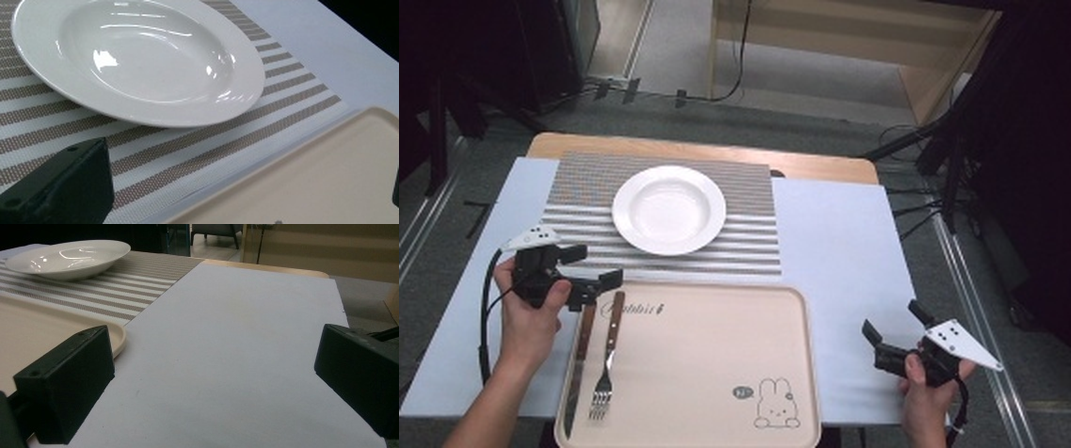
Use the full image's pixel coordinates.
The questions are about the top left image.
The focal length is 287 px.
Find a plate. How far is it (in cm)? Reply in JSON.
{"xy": [134, 49], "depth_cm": 28.1}
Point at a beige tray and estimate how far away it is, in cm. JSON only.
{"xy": [339, 202], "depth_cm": 25.0}
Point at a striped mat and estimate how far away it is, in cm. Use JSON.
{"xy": [3, 148], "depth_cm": 18.2}
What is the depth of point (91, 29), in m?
0.27
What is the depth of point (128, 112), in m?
0.19
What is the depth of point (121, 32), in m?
0.29
